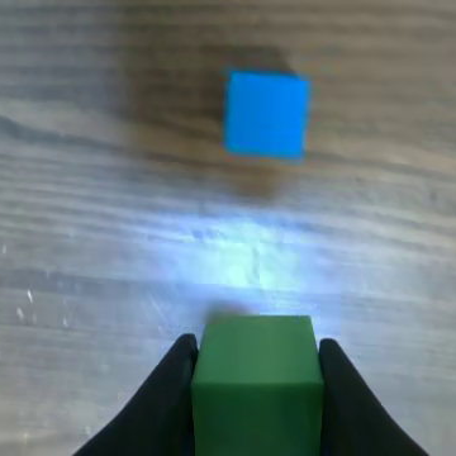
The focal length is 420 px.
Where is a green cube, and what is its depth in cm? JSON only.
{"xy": [257, 386], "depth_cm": 7.7}
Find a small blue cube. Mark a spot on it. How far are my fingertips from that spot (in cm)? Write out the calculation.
Where the fingertips would meet: pixel (258, 359), depth ≈ 9.9 cm
Small blue cube: pixel (266, 96), depth ≈ 13.5 cm
Forward = object depth − fingertip depth = 13.5 − 9.9 = 3.6 cm
Right of the fingertips ≈ 0.3 cm
Down from the fingertips ≈ -7.5 cm
Straight-line distance = √(forward² + right² + down²) = √(3.6² + 0.3² + (-7.5)²) = 8.3 cm
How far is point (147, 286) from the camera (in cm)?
18.6
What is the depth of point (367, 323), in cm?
19.5
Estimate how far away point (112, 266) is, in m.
0.18
